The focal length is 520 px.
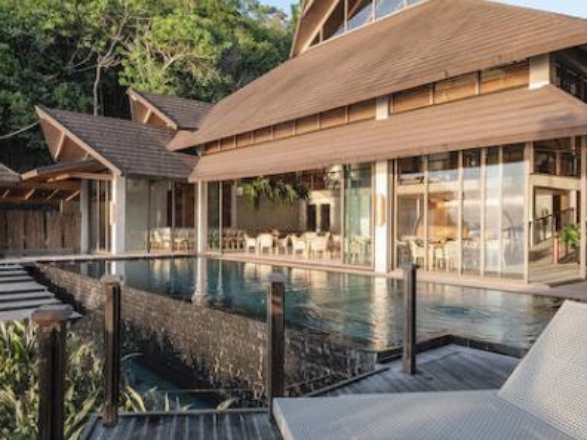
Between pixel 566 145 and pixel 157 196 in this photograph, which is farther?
pixel 157 196

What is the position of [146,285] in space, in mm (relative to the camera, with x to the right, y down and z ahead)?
(-3029, 1331, 10463)

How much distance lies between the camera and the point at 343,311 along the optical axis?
7.63m

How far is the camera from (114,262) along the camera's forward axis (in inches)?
566

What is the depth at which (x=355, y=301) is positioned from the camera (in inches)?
334

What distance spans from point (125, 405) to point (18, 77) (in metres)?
26.1

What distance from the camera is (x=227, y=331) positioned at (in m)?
6.06

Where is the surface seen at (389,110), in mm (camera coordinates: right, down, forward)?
(2205, -2580, 12561)

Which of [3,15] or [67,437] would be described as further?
[3,15]

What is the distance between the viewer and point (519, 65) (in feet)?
34.1

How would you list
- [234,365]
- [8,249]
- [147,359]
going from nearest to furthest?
[234,365]
[147,359]
[8,249]

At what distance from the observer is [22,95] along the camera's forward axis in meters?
25.5

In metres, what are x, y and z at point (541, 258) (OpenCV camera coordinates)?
(4.99, 0.78, 11.11)

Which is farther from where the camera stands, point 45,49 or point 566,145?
point 45,49

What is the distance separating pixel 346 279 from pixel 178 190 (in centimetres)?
964

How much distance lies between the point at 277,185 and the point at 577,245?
9757mm

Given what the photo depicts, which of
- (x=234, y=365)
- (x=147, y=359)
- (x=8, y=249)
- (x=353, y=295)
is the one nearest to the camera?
(x=234, y=365)

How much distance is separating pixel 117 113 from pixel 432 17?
23.3 m

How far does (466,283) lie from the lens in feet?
33.6

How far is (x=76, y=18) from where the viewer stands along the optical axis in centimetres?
2823

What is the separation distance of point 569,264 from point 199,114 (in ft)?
46.9

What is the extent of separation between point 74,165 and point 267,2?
3097cm

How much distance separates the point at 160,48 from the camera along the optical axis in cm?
2820
